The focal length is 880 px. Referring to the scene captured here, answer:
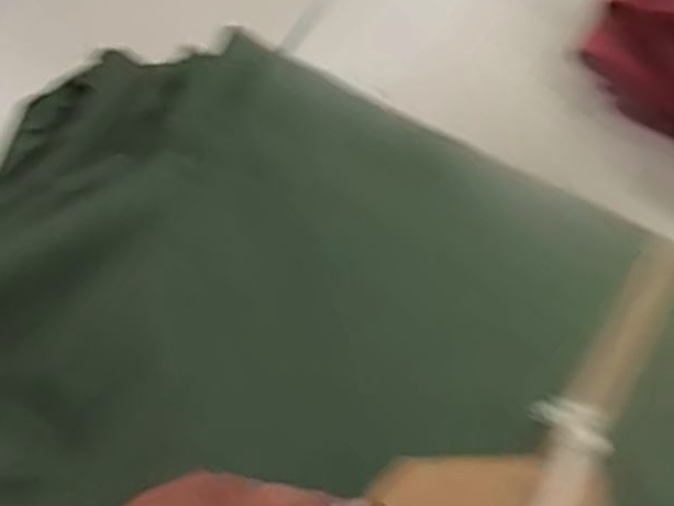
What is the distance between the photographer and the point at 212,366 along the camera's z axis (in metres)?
0.420

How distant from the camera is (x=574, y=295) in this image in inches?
17.93

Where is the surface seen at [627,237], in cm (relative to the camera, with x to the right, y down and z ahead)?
(14.1, -0.9, 45.3)

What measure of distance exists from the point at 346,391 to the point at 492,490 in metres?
0.086

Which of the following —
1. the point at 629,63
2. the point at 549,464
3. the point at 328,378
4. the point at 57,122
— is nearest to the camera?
the point at 549,464

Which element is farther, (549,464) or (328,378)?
(328,378)

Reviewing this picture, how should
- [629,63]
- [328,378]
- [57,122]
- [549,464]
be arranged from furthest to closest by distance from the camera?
[629,63]
[57,122]
[328,378]
[549,464]

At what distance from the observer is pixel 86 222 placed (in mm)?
433

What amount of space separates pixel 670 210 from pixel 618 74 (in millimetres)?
127

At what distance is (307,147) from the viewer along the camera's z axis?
1.402 ft

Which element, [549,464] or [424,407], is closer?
[549,464]

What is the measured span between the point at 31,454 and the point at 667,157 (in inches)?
23.97

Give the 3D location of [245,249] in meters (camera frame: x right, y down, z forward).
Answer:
(-0.044, -0.002, 0.415)

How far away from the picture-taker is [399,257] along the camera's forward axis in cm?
43.8

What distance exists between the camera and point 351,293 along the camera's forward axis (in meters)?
0.436

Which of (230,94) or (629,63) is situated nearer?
(230,94)

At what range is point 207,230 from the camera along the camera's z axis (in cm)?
41.6

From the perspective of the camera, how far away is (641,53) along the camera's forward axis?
2.477 feet

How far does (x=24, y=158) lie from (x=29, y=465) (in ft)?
0.634

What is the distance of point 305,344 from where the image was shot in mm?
436

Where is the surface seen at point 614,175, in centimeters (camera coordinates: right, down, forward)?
(23.8, -6.9, 79.4)

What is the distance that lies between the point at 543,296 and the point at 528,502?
10.4 cm

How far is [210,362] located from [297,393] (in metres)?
0.050
